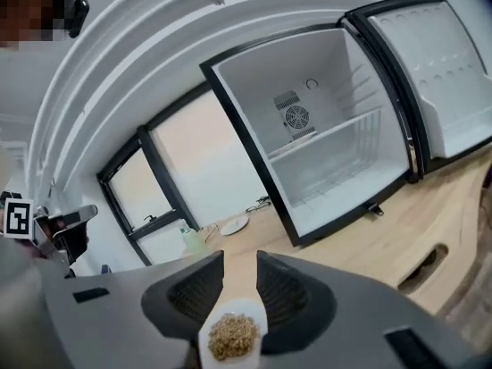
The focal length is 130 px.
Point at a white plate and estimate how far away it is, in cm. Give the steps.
Pixel: (235, 225)
Edges: (221, 234), (247, 217)
Span in the image = sqrt((247 - 221)^2 + (234 - 217)^2) = 31 px
Real span: about 14.8 cm
Depth = focal length * real span / span in the image = 130 * 14.8 / 31 = 62.1 cm
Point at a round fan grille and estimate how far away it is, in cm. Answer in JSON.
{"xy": [296, 115], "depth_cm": 41.7}
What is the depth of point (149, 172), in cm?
114.7
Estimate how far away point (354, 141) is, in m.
0.392
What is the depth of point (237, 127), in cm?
24.9
